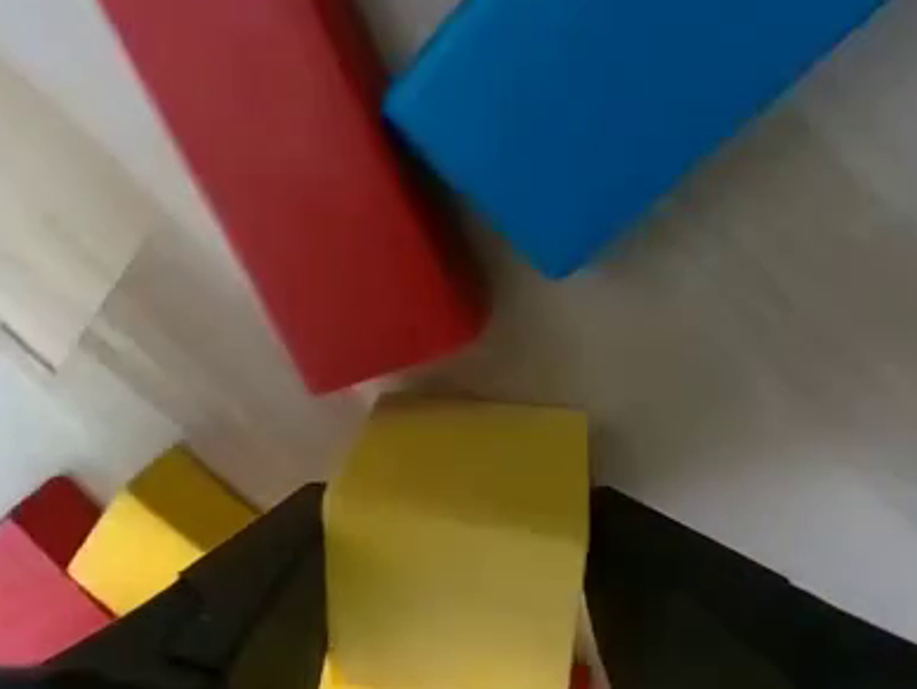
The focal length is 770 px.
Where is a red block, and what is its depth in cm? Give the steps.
Pixel: (255, 62)
Edge pixels: (199, 182), (376, 93)
Span in pixels = sqrt((376 - 199)**2 + (182 - 93)**2) = 198 px
True span ~ 2.4 cm
Depth = focal length * true span / span in pixels = 770 * 2.4 / 198 = 9.3 cm
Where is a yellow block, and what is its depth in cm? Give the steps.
Pixel: (456, 510)
Edge pixels: (325, 537), (582, 570)
Span in pixels = sqrt((582 - 325)**2 + (570 - 537)**2) = 259 px
True span ~ 2.9 cm
Depth = focal length * true span / span in pixels = 770 * 2.9 / 259 = 8.6 cm
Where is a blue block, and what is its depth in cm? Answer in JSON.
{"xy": [611, 53], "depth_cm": 7.6}
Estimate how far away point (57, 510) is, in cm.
13.7
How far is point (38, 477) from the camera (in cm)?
14.3
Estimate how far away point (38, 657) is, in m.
0.140
